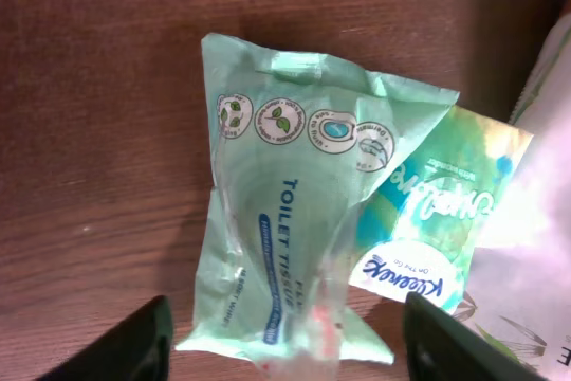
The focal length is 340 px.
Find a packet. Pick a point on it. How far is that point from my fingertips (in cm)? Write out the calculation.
Where the fingertips would meet: pixel (286, 313), depth ≈ 9.5 cm
Packet: pixel (428, 210), depth ≈ 11.4 cm
Forward = object depth - fingertip depth = 11.4 - 9.5 = 1.9 cm
Right of the fingertips ≈ 4.7 cm
Down from the fingertips ≈ -2.8 cm
Total distance = sqrt(forward^2 + right^2 + down^2) = sqrt(1.9^2 + 4.7^2 + (-2.8)^2) = 5.8 cm
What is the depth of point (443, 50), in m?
0.14
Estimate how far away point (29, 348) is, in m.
0.15
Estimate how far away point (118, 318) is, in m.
0.15
